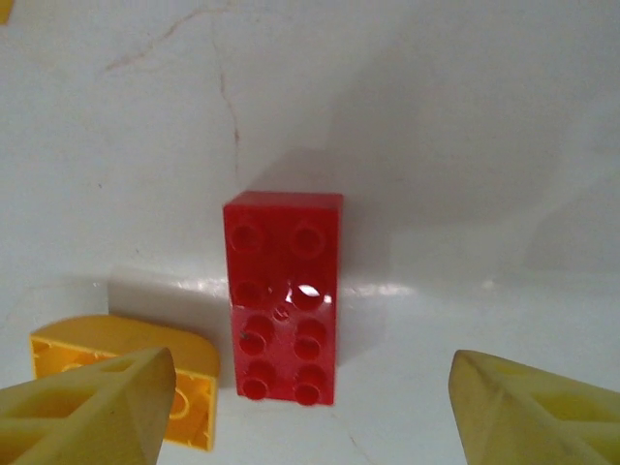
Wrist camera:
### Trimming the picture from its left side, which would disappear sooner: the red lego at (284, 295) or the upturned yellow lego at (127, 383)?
the upturned yellow lego

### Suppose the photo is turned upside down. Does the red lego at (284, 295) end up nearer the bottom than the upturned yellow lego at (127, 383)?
yes

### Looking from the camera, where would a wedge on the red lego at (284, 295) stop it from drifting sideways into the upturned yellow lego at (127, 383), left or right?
left

